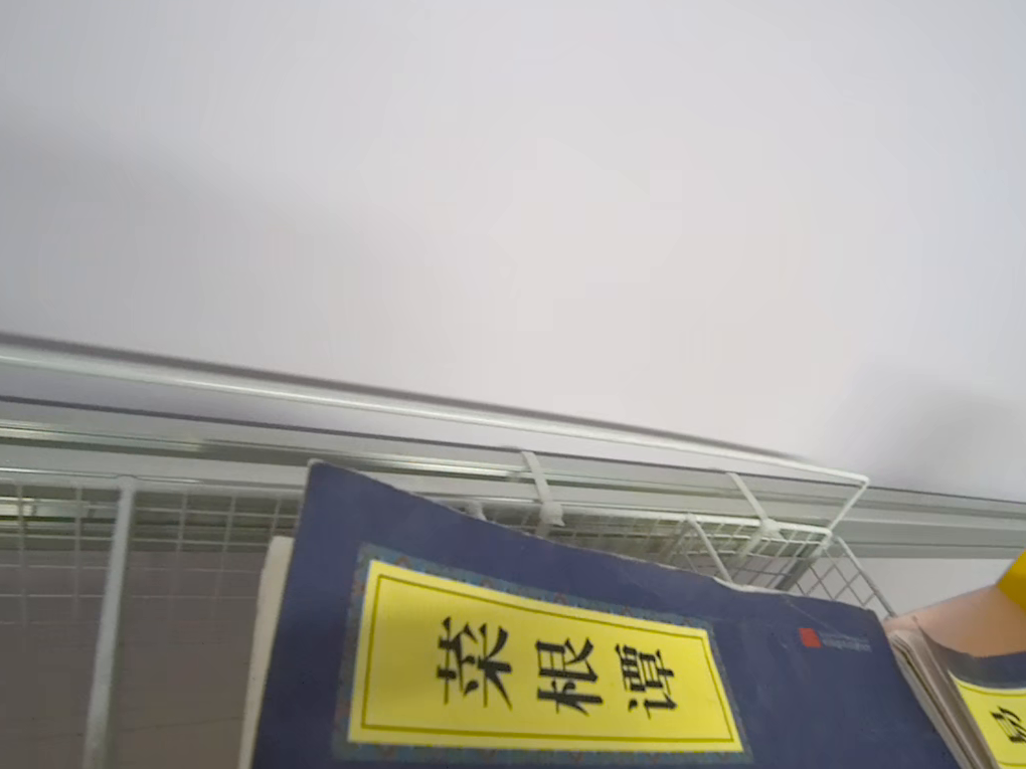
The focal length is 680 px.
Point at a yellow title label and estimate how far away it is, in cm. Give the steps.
Pixel: (481, 665)
Edges: (544, 750), (555, 603)
Apparent size = √((555 − 544)² + (750 − 603)²) = 147 px
Physical size ≈ 3.3 cm
Distance = focal length × physical size / apparent size = 680 × 3.3 / 147 = 15.3 cm
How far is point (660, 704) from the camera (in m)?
0.162
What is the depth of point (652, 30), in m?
0.225
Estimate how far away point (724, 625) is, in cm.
18.8
